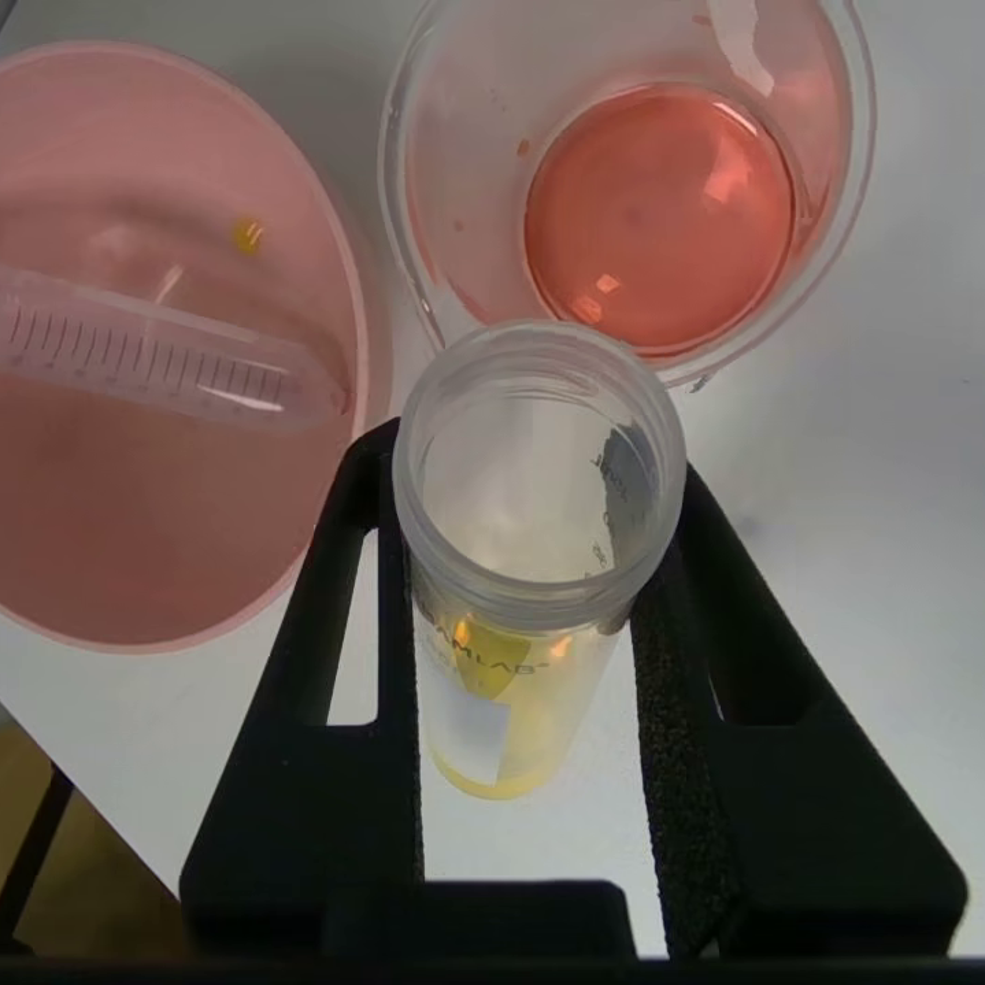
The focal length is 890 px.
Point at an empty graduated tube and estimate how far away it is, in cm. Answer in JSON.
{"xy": [125, 348], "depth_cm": 24.9}
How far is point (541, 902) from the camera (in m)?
0.062
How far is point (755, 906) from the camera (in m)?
0.063
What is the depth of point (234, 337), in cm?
25.3
